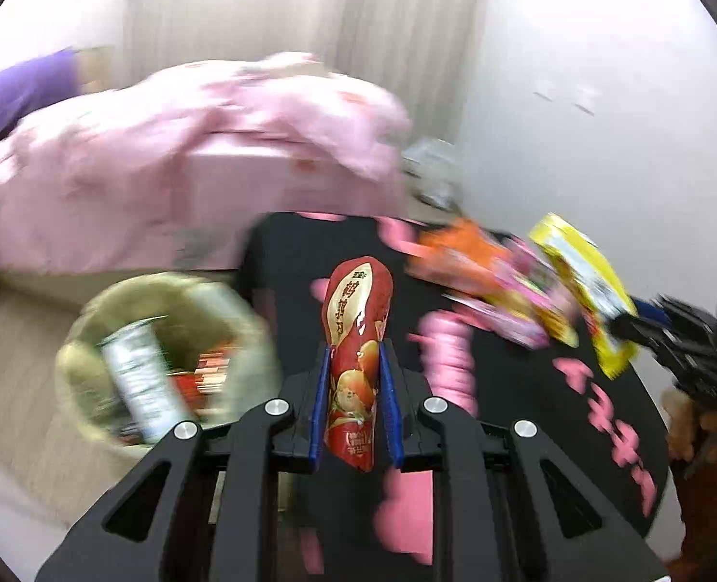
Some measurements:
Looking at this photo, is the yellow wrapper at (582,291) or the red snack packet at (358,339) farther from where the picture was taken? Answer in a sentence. Of the two, the yellow wrapper at (582,291) and the red snack packet at (358,339), the farther is the yellow wrapper.
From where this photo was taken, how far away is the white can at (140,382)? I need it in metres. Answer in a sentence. In camera coordinates, the white can at (140,382) has a depth of 0.232 metres.
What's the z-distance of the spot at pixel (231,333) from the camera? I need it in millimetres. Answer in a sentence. The estimated depth of the spot at pixel (231,333) from the camera is 263 millimetres.
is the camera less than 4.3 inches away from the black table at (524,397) no
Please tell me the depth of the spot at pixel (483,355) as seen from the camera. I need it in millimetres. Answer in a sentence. The z-distance from the camera to the spot at pixel (483,355) is 292 millimetres.
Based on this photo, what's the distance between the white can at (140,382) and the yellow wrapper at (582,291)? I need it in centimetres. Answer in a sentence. Measured in 3D, the distance from the white can at (140,382) to the yellow wrapper at (582,291) is 39.0 centimetres.
